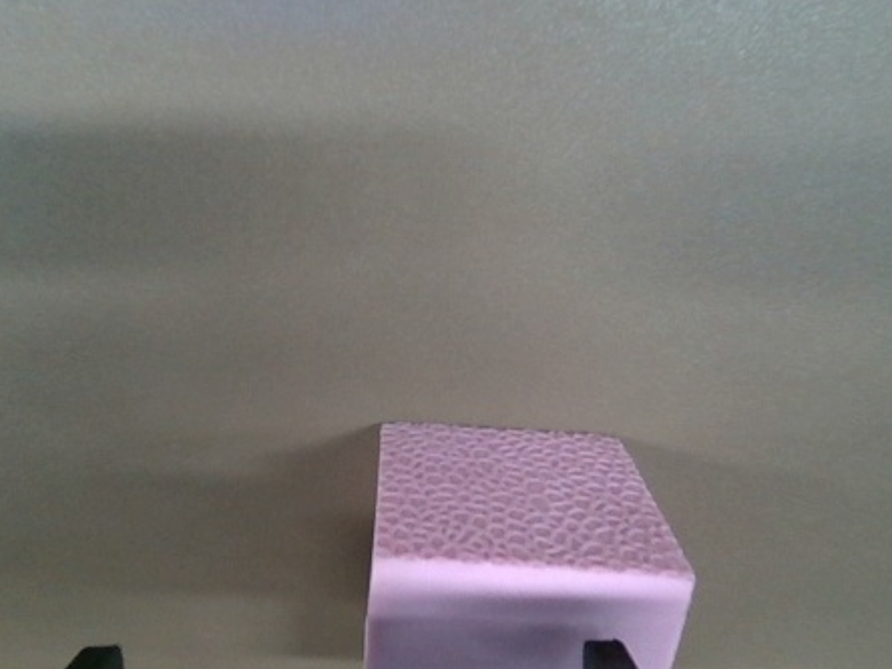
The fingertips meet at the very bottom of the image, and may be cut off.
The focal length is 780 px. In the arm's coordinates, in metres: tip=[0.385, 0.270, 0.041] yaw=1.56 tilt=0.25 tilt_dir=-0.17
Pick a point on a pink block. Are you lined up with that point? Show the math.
Pink block: pixel (513, 619)
Where the gripper would land: (355, 651)
Gap right in the picture ≈ 0.031 m
Gap up in the picture ≈ 0.022 m
Picture right, in the arm's axes = (cos(yaw), sin(yaw)) = (cos(1.56), sin(1.56)) = (0.011, 1.000)
Picture up, in the arm's axes = (-sin(yaw), cos(yaw)) = (-1.000, 0.011)
Move = gap right * picture right + gap up * picture up = 0.031 * (0.011, 1.000) + 0.022 * (-1.000, 0.011) = (-0.022, 0.031) m
New position = tip + move = (0.385, 0.270) + (-0.022, 0.031) = (0.363, 0.301) m
Distance to move = sqrt((-0.022)^2 + 0.031^2) = 0.038 m
Lined up (within 0.02 m)? 0.038 >= 0.02, so no
